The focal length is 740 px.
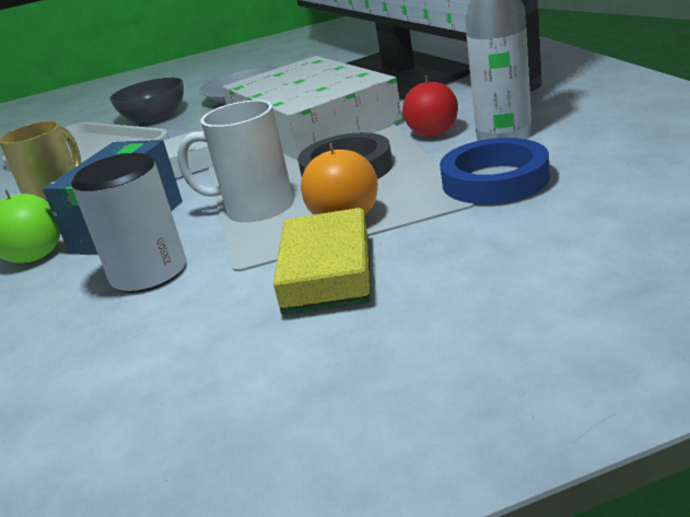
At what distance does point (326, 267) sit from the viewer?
0.587m

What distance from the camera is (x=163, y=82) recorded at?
3.870ft

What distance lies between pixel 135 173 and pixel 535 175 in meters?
0.363

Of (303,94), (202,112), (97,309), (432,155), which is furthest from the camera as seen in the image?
(202,112)

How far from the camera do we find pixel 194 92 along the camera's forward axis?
125.6 centimetres

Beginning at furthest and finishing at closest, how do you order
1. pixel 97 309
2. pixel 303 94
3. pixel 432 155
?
pixel 303 94 → pixel 432 155 → pixel 97 309

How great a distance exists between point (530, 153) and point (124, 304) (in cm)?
41.4

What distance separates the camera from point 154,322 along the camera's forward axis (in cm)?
62.5

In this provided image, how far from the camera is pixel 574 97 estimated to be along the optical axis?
0.913 meters

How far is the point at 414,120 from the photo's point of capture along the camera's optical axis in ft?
2.800

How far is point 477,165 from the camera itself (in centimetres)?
77.4

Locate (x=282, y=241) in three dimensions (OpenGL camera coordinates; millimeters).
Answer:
(-54, 15, -640)

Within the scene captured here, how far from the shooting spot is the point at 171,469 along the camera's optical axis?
1.533 feet

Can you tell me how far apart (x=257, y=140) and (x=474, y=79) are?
0.833 feet

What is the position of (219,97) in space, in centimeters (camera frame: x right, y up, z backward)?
(-18.8, 24.0, -110.7)

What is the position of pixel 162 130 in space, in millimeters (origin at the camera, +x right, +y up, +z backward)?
(-256, 179, -1039)

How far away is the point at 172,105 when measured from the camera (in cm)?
111.5

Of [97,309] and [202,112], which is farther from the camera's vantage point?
[202,112]

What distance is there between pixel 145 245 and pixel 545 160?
1.243 feet

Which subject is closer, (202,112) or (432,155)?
(432,155)

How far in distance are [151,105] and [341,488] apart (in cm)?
80.6

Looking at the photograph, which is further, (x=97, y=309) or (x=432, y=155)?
(x=432, y=155)

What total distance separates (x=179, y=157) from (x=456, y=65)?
19.46 inches
